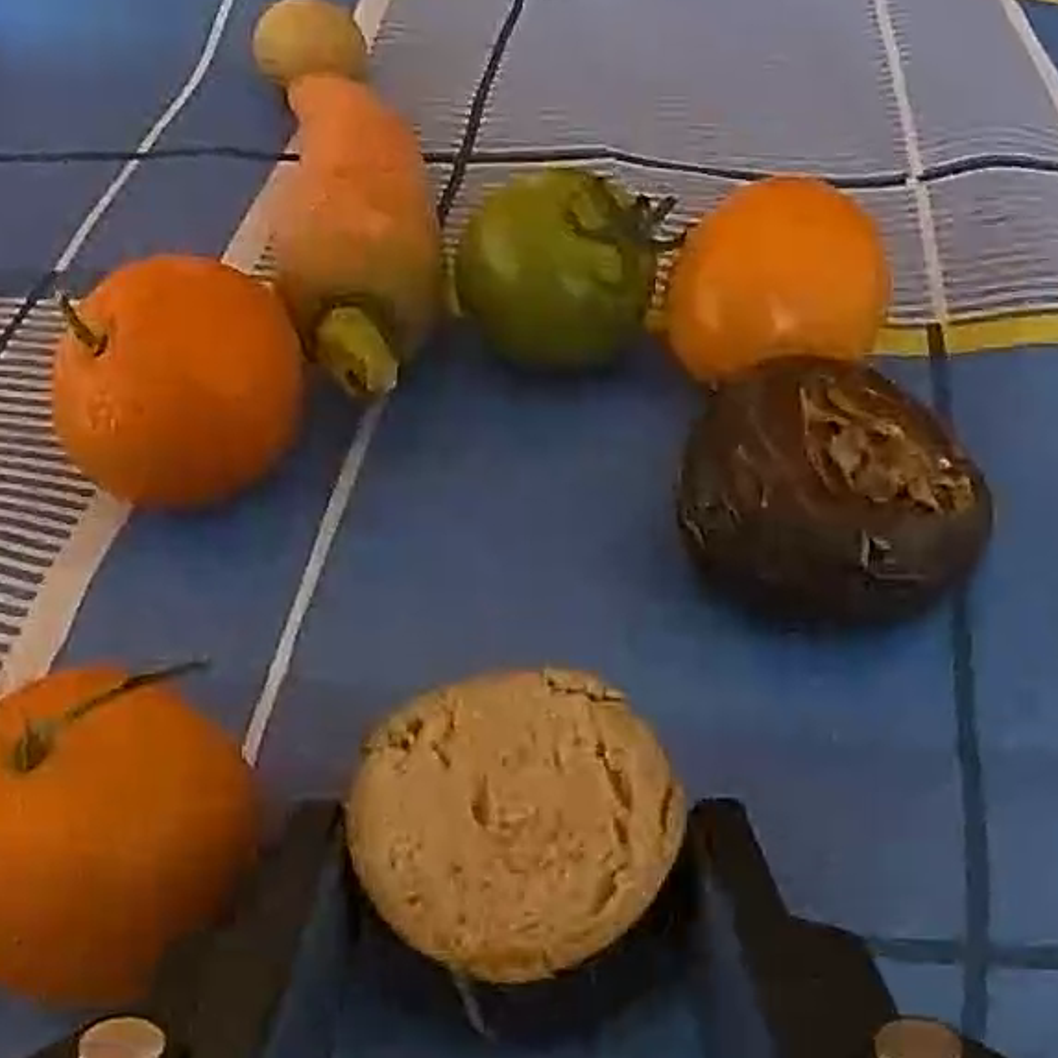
the dark brown fruit at [820, 499] span across (cm): 4
the dark brown fruit at [820, 499] camera depth (cm): 14
